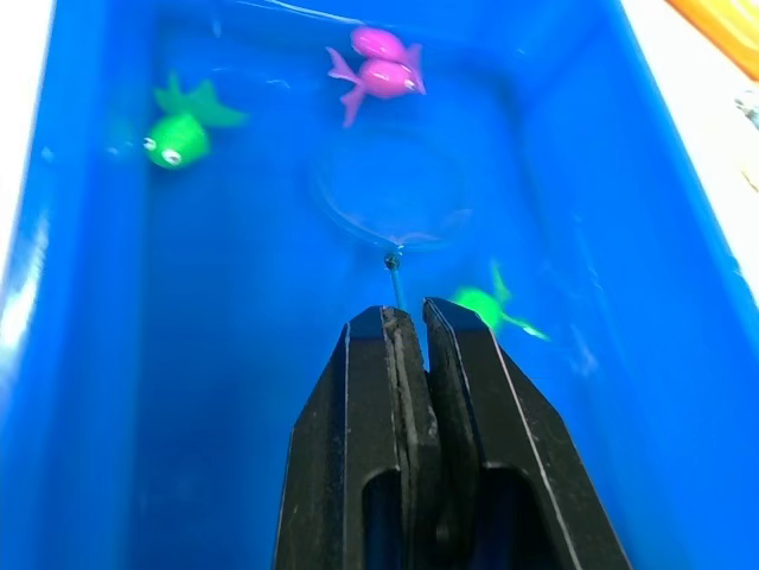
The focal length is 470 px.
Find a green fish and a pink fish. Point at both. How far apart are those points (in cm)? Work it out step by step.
Green fish: pixel (174, 143), depth ≈ 14.4 cm
Pink fish: pixel (375, 44), depth ≈ 18.9 cm
Difference across the image ≈ 8.2 cm
Depth difference = 18.9 - 14.4 = 4.5 cm
Straight-line distance = sqrt(difference across the image^2 + depth difference^2) = sqrt(8.2^2 + 4.5^2) = 9.4 cm
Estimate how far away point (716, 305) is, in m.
0.140
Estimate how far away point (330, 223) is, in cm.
16.7
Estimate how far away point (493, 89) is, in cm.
22.1
